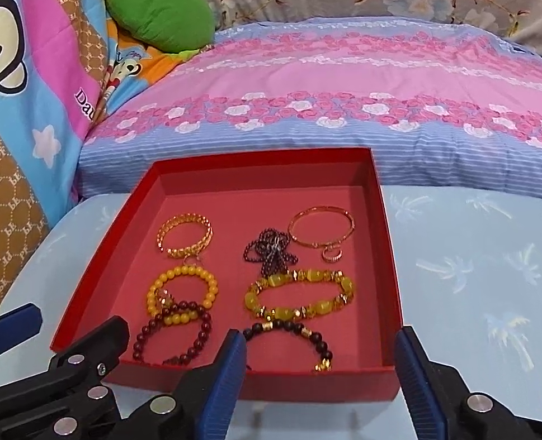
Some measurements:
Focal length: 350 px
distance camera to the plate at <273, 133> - Can't see any plate.
